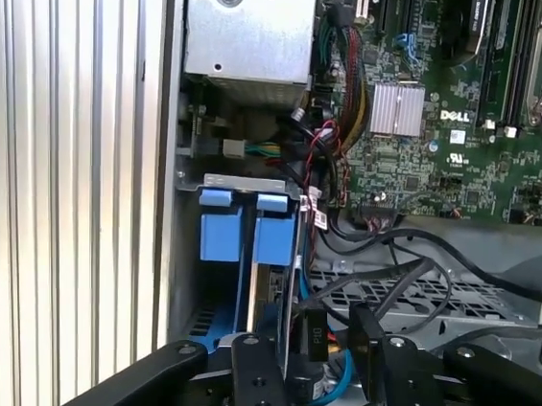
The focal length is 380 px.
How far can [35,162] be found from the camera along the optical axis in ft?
1.194

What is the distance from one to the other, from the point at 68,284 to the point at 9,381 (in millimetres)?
123

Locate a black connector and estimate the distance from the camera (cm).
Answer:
[314,336], 16.6 cm

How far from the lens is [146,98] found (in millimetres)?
358

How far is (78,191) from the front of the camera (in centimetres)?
36.9

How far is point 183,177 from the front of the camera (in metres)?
0.207

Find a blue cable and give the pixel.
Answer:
(348, 373)

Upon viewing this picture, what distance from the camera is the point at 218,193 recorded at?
0.206 m

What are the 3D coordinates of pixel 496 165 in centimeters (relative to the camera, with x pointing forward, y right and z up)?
(33.7, 20.6, 3.5)

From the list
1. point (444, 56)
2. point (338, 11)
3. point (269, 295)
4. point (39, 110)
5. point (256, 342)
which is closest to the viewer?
point (256, 342)

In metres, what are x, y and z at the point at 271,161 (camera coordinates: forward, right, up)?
(0.295, 0.000, 0.032)

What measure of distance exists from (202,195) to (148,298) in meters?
0.224

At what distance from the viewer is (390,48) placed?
0.322 metres

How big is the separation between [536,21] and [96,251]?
1.479 feet

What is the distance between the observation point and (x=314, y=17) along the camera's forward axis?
18.7 cm

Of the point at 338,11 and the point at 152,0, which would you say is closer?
the point at 338,11

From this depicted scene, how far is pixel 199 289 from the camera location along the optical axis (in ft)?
1.002

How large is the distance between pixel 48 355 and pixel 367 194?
14.06 inches

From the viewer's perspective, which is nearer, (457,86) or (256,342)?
(256,342)
